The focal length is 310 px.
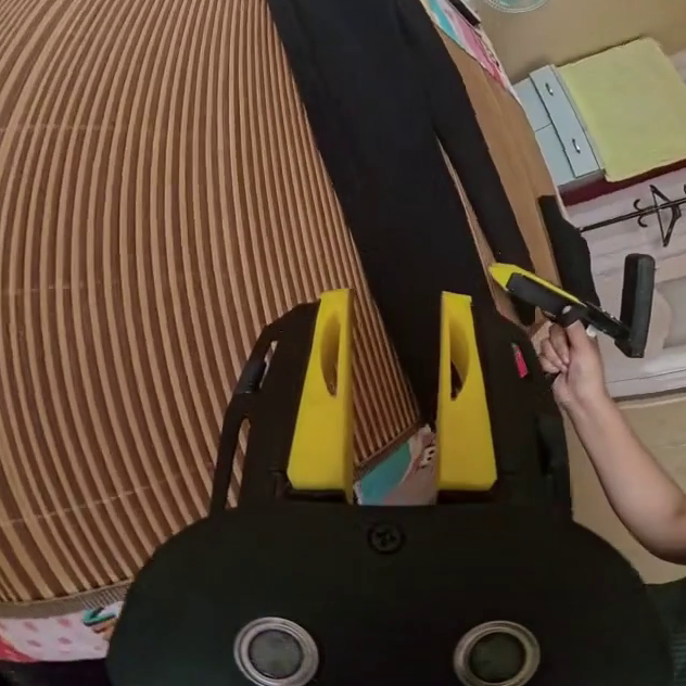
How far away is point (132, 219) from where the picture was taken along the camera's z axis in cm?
15.5

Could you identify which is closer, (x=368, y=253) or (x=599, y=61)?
(x=368, y=253)

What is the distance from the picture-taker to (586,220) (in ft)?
5.887

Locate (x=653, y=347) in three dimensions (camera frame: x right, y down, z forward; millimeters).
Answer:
(2508, 151, 1666)

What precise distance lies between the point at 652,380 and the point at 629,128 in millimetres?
2032

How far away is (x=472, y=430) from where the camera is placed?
71 mm

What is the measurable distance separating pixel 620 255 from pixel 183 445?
280.5cm

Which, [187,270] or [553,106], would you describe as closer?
[187,270]

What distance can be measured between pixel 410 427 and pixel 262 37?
0.433 meters

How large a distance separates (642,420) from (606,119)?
79.66 inches

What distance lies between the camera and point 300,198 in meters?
0.238

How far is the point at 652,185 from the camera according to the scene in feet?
4.108

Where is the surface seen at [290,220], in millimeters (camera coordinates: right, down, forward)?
(-44, -95, 230)

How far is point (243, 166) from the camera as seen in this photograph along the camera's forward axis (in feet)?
0.673

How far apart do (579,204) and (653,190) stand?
2.132 feet

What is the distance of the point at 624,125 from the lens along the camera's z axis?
1.121 metres

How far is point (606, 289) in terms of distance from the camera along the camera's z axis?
1.857m

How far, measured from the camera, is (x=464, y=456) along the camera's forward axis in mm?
66

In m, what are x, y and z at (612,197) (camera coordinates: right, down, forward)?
(2.048, -1.074, 1.554)

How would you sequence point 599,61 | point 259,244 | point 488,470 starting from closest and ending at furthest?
point 488,470 < point 259,244 < point 599,61

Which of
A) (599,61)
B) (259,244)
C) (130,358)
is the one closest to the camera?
(130,358)

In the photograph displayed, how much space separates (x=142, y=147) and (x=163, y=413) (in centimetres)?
16.7
